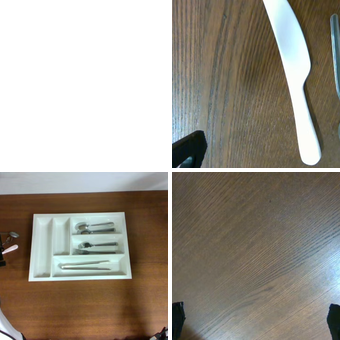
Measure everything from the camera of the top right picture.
Operator: What distance along the pointing axis separates the jaws from the knife @ (296, 70)? Roughly is fine.
Robot: 2 inches
Operator: Where do I need to move, side to side and up and down, to be pointing at the knife @ (296, 70)? Roughly is fine.
Robot: 1 inch to the right, then 1 inch up
